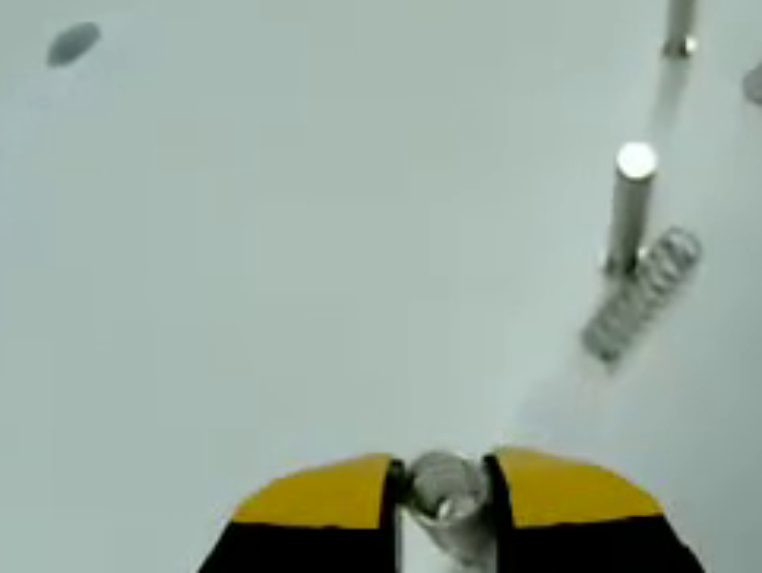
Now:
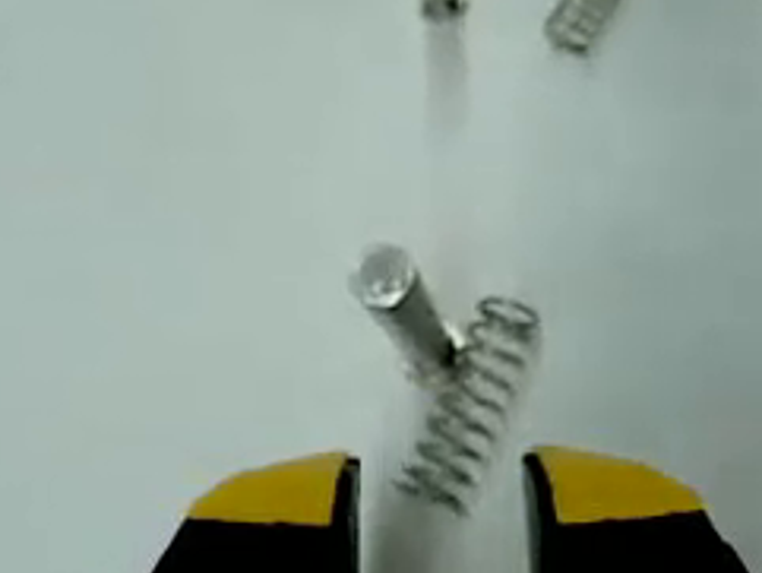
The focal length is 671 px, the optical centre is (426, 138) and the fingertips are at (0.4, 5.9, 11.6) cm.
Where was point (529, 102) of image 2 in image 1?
[719, 132]
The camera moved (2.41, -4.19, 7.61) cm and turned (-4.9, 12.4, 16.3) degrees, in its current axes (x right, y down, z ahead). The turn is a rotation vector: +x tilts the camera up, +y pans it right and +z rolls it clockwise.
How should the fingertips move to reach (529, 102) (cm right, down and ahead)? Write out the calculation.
Same point in image 1: (719, 132)
Lens distortion: too large to triangulate
Depth ≈ 19.7 cm
Right of the camera = (x - centre x) × depth / focal length = (529 - 426) × 19.7 / 671 = 3.0 cm
Down from the camera = (y - centre y) × depth / focal length = (102 - 138) × 19.7 / 671 = -1.1 cm
From the fingertips = (right, down, depth) - fingertips = (3.0, -1.1, 19.7) - (0.4, 5.9, 11.6) = (2.6, -7.0, 8.1) cm
Between the fingers? no
